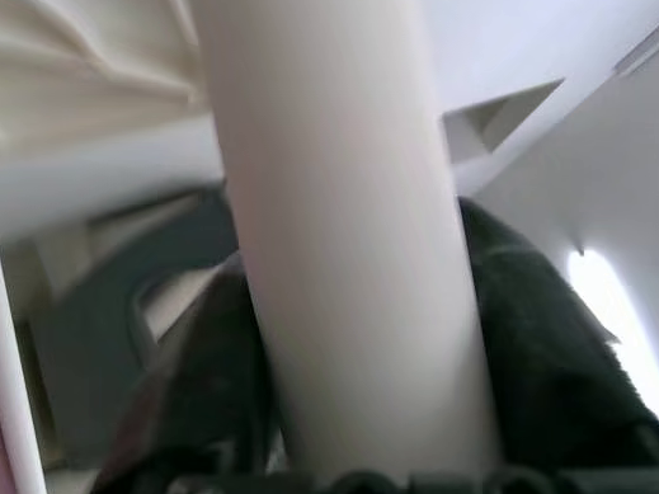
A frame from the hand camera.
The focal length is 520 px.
Based on this photo, what's the distance between the spot at 232,8 and the leg at 333,174? 0.9 inches
How far is the spot at 406,405 to the spot at 323,280? 0.7 inches
Depth reading at the leg at 333,174? 2.4 inches
How far away does the spot at 236,475 sit from the point where this was shot? 2.7 inches
